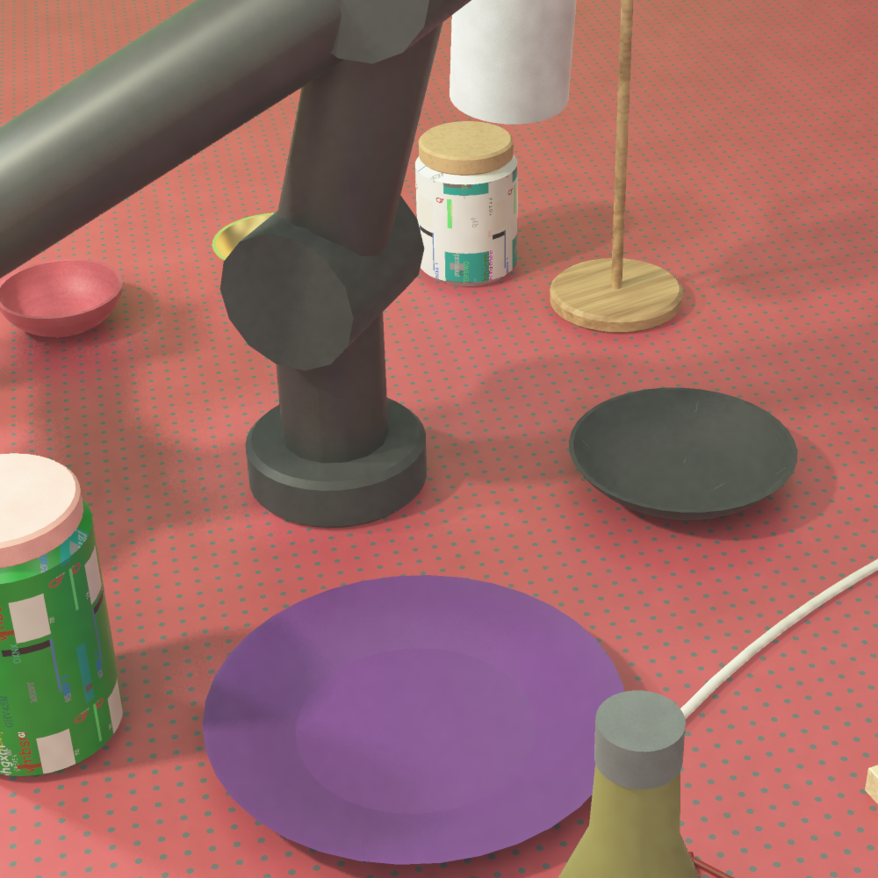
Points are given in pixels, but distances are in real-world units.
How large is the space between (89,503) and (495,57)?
0.381m

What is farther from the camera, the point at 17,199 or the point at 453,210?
the point at 453,210

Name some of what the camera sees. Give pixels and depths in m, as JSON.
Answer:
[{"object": "jar", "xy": [467, 203], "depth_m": 1.275}, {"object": "plate", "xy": [410, 719], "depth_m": 0.904}]

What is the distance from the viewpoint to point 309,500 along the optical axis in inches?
41.07

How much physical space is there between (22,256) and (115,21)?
3.323 feet

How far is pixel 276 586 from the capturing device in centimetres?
100.9

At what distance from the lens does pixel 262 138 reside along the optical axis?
1.573 m

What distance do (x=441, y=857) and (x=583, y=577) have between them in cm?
25.2

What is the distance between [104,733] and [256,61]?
1.173 ft

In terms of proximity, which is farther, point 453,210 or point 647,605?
point 453,210

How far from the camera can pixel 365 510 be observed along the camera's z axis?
105.0cm

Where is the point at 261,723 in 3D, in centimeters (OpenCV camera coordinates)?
(-9.4, 15.0, 89.4)

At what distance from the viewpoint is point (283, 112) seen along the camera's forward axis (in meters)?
1.624

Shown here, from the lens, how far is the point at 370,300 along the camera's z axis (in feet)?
3.227

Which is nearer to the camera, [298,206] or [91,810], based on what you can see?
[91,810]

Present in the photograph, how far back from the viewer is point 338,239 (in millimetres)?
965

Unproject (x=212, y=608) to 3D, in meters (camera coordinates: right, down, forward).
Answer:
(-0.133, 0.099, 0.993)

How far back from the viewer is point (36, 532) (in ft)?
2.645
